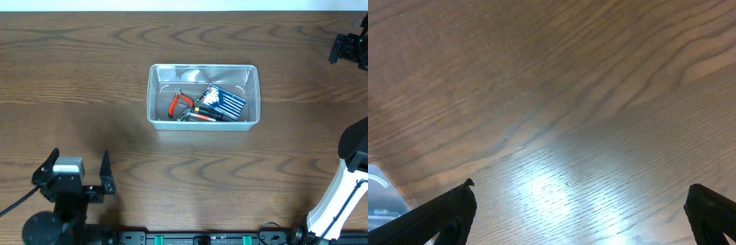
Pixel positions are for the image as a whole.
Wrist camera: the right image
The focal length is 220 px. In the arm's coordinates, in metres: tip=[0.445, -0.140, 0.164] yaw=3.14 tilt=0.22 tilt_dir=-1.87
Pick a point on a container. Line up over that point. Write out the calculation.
Container: at (375, 197)
Spot straight below the gripper: (570, 119)
Gap right in the picture ≈ -0.248 m
Gap up in the picture ≈ -0.100 m
Picture right, in the arm's axes = (cos(yaw), sin(yaw)) = (cos(3.14), sin(3.14)) = (-1.000, 0.002)
Picture up, in the arm's axes = (-sin(yaw), cos(yaw)) = (-0.002, -1.000)
Move = gap right × picture right + gap up × picture up = -0.248 × (-1.000, 0.002) + (-0.100) × (-0.002, -1.000) = (0.248, 0.100) m
Target = tip + move = (0.445, -0.140) + (0.248, 0.100) = (0.693, -0.040) m
Length of the move = √(0.248² + 0.100²) = 0.267 m
Lined up already (within 0.02 m)? 0.267 ≥ 0.02, so no
